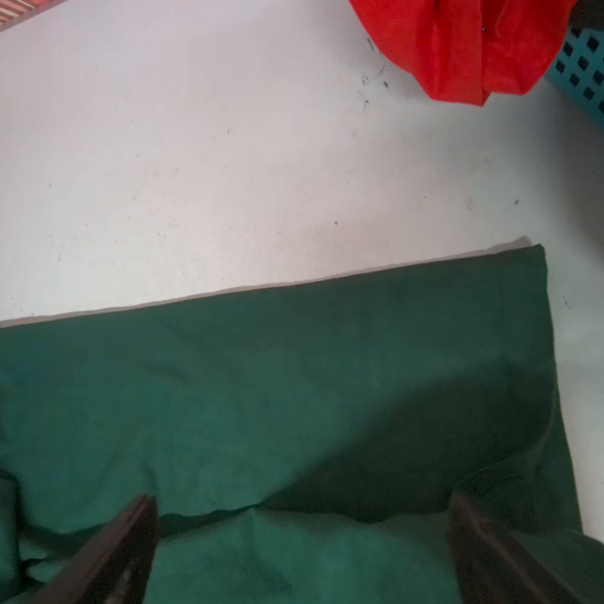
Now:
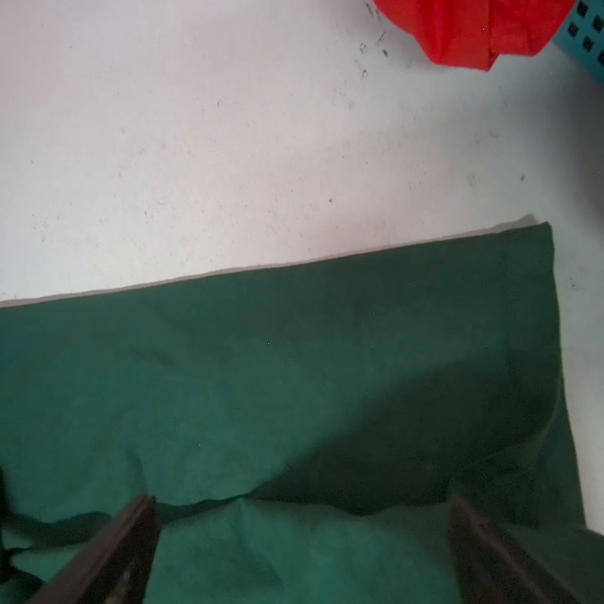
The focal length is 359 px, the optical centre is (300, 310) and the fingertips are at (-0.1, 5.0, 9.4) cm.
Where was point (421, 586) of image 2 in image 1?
[427, 588]
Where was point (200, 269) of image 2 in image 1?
[211, 287]
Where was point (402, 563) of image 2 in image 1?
[410, 567]
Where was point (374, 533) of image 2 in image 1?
[383, 539]
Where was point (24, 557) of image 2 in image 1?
[41, 567]
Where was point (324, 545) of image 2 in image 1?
[334, 552]
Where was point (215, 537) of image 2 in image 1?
[228, 547]
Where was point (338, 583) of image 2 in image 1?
[348, 588]
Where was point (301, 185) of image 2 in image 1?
[308, 207]
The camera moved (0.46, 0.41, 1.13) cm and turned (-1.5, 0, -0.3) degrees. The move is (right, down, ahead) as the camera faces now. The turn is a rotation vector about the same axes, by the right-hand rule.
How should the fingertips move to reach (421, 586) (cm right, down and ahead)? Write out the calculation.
Same point in image 1: (427, 588)
Lens distortion: small
Corrected for the turn = (427, 588) rotated by (1.5, 0, 0.3) degrees = (423, 574)
Parallax in y = 574 - 586 = -12 px
Pixels from centre = 574 - 310 = 264 px
Depth = (focal length * move down - pixels from centre * move ahead) / parallax = (359 * 0.41 - 264 * 1.13) / (-12) = (147.19 - 298.32) / (-12) = -151.13 / (-12) = 12.6 cm
Right of the camera ~ 4.3 cm
Down from the camera ~ 9.1 cm
Offset = (right, down, depth) - fingertips = (4.3, 9.1, 12.6) - (-0.1, 5.0, 9.4) = (4.4, 4.1, 3.2) cm
Between the fingers? no
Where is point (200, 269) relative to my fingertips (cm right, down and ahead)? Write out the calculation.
Same point in image 1: (211, 287)
Lens distortion: small
Corrected for the turn = (211, 287) rotated by (1.5, 0, 0.3) degrees = (211, 277)
Parallax in x = 211 - 200 = 11 px
Pixels from centre = 211 - 300 = -89 px
Depth = (focal length * move right - pixels from centre * move ahead) / parallax = (359 * 0.46 - (-89) * 1.13) / 11 = (165.14 - (-100.57)) / 11 = 265.71 / 11 = 24.2 cm
Right of the camera ~ -6.8 cm
Down from the camera ~ -2.6 cm
Offset = (right, down, depth) - fingertips = (-6.8, -2.6, 24.2) - (-0.1, 5.0, 9.4) = (-6.7, -7.6, 14.8) cm
Between the fingers? no
